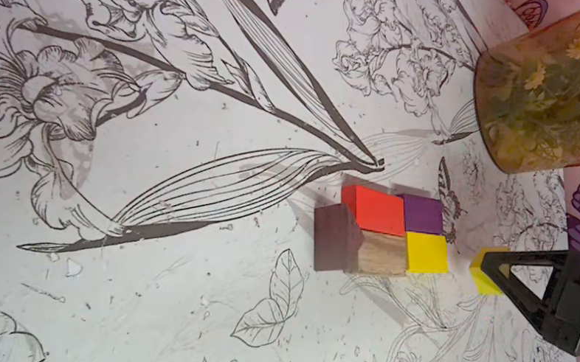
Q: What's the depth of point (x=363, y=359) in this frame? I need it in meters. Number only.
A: 0.359
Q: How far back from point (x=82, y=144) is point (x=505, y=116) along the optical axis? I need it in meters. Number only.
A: 0.289
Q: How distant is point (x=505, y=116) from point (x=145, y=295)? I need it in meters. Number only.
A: 0.436
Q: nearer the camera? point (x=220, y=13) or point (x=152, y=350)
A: point (x=152, y=350)
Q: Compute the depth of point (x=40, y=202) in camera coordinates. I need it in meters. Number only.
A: 0.229
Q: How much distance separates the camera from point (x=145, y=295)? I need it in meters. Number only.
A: 0.254
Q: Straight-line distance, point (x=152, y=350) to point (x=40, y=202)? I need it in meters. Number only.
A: 0.085
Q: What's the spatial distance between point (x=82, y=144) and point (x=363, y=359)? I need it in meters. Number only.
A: 0.236
